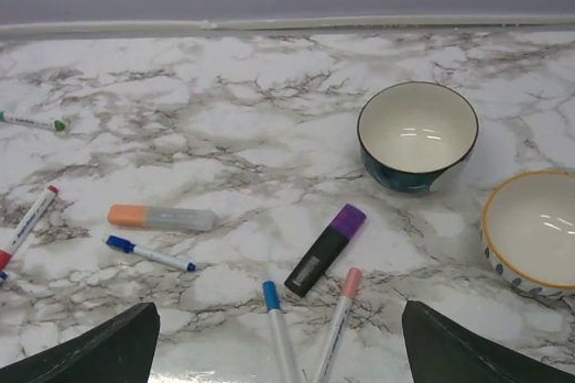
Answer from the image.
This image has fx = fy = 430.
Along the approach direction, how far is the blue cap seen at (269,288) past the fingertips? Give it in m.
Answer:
The blue cap seen at (269,288): 0.164 m.
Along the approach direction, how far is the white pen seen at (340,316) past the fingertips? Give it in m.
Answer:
The white pen seen at (340,316): 0.131 m.
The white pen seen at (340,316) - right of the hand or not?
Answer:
yes
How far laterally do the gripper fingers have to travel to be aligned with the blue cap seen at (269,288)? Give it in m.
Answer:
Looks like 0.018 m left.
